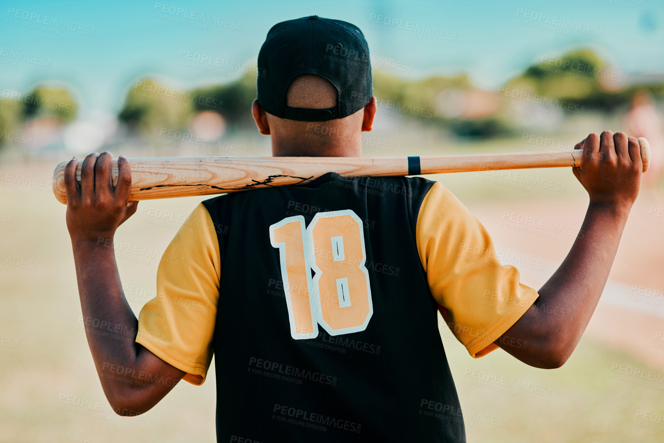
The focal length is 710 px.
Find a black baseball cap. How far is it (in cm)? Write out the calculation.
Position in the image: (317, 59)
Edges: (258, 67), (370, 64)
Size in pixels = √((370 - 258)² + (67 - 64)²) = 112 px
Real size ≈ 15.6 cm
Distance from the camera = focal length · real size / size in pixels = 710 · 15.6 / 112 = 98.9 cm
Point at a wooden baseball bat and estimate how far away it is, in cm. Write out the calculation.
Position in the image: (300, 169)
Edges: (53, 181), (646, 153)
Size in pixels = √((646 - 53)² + (181 - 153)²) = 594 px
Real size ≈ 86.6 cm
Distance from the camera = focal length · real size / size in pixels = 710 · 86.6 / 594 = 103.5 cm
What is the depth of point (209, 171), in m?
1.04
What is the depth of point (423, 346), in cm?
93.0
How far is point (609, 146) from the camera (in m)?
1.02
